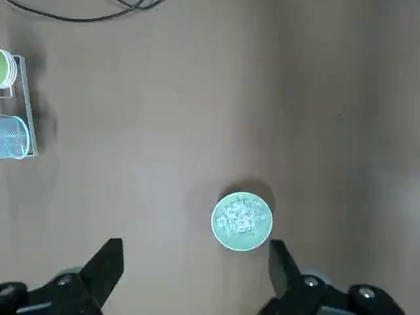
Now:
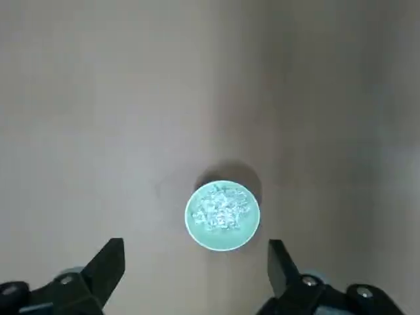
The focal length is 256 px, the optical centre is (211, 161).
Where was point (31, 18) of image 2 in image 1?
[102, 61]
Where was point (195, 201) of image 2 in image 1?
[219, 209]
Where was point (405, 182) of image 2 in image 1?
[395, 201]
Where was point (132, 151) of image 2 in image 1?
[171, 165]
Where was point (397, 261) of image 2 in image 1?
[389, 270]
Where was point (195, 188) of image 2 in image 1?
[219, 197]
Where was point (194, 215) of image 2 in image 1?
[218, 220]
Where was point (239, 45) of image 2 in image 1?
[261, 86]
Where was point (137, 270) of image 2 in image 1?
[166, 265]
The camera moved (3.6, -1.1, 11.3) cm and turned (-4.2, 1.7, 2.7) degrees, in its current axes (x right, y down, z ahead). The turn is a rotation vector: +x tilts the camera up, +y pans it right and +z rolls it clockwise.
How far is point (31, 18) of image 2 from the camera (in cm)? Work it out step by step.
In image 1: (102, 61)
Lens distortion: small
Corrected for the turn = (102, 61) rotated by (4.2, -1.7, -2.7) degrees = (84, 43)
Shift in x = 84 - 31 = 53 px
Pixels from centre = 84 - 211 = -127 px
Depth = (focal length · move right - pixels from centre · move ahead) / shift = (256 · 3.6 - (-127) · 11.3) / 53 = (921.6 - (-1435.1)) / 53 = 2356.7 / 53 = 44.5 cm
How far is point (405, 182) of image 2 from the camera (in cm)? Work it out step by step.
In image 1: (395, 201)
Lens distortion: small
Corrected for the turn = (395, 201) rotated by (4.2, -1.7, -2.7) degrees = (384, 173)
Shift in x = 384 - 405 = -21 px
Pixels from centre = 384 - 211 = 173 px
Depth = (focal length · move right - pixels from centre · move ahead) / shift = (256 · 3.6 - 173 · 11.3) / (-21) = (921.6 - 1954.9) / (-21) = -1033.3 / (-21) = 49.2 cm
